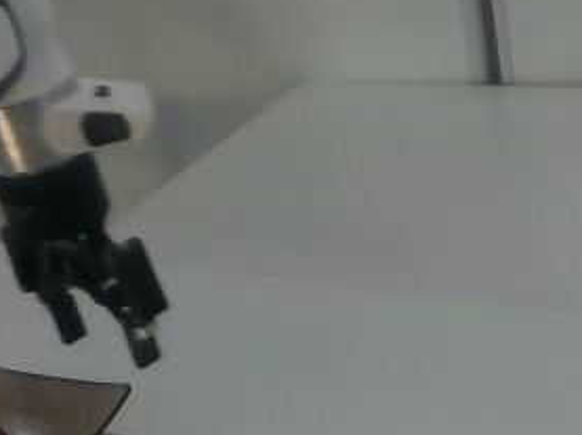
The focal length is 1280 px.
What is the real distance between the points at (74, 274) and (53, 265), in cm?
3.2
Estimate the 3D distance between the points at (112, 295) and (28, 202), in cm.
9.1
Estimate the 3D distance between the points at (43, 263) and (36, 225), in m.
0.056
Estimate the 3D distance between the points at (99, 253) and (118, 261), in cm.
2.8
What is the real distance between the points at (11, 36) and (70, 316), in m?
0.272
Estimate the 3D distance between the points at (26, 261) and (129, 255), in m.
0.129
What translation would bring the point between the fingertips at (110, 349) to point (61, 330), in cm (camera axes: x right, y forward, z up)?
-4.2, 1.5, 1.5
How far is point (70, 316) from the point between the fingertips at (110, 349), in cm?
4.8
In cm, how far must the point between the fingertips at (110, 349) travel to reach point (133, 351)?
5.1
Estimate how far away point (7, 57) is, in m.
0.801
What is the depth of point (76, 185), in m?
0.902
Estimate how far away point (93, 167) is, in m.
0.918
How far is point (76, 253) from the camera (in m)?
0.932
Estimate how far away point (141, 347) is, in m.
0.953
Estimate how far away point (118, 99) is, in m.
0.881
